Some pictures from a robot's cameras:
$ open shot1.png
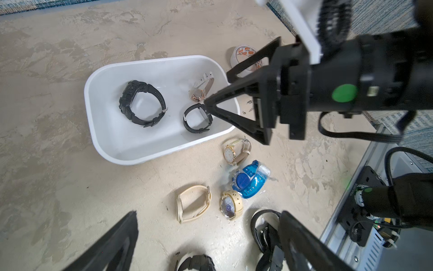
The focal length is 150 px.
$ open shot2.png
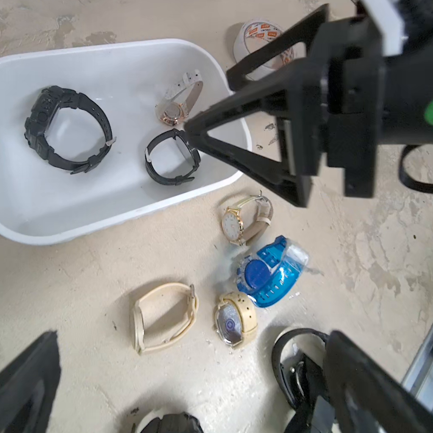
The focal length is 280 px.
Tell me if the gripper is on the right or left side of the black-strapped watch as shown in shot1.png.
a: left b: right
b
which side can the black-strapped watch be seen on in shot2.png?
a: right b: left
b
